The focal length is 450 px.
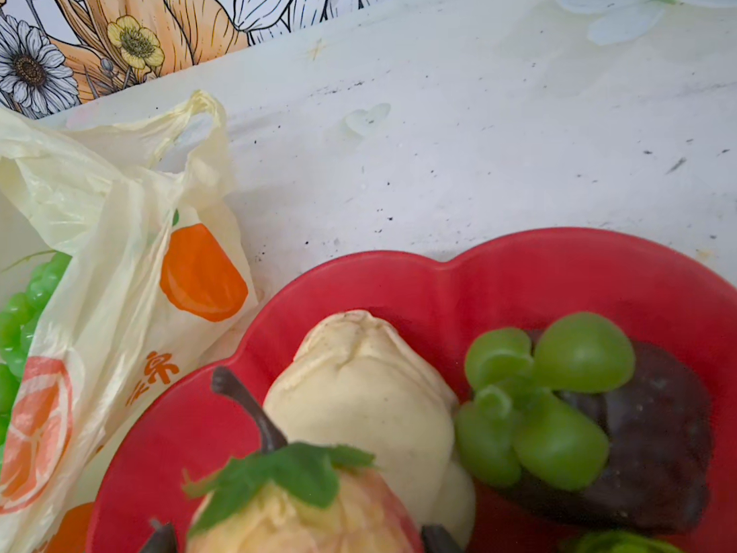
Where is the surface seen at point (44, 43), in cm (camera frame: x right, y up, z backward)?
(-39.1, 26.2, -49.8)

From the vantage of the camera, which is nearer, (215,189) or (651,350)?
(651,350)

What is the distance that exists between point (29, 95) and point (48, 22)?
12.2cm

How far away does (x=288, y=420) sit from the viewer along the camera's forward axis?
132mm

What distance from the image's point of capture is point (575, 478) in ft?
0.36

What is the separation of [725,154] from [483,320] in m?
0.14

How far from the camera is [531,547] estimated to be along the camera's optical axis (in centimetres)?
15.6

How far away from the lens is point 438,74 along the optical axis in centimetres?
34.0

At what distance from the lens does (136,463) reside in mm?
158

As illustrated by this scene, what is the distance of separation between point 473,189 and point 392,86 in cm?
13.0

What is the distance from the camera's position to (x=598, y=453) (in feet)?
0.36

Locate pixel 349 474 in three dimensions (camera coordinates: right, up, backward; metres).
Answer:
(-0.004, -0.033, -0.079)

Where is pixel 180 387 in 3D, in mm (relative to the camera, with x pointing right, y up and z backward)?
(-75, -41, -168)

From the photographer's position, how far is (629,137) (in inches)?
10.02

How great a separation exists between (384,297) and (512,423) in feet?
0.23

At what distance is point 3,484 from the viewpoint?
132mm

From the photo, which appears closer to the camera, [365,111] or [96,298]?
[96,298]

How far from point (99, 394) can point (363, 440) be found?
3.69 inches

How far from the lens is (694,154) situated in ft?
0.78

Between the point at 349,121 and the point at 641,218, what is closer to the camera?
the point at 641,218

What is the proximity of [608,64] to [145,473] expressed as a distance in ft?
1.04

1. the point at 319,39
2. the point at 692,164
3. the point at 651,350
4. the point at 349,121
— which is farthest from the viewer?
the point at 319,39

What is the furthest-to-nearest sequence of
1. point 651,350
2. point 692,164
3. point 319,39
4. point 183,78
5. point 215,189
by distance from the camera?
1. point 183,78
2. point 319,39
3. point 692,164
4. point 215,189
5. point 651,350
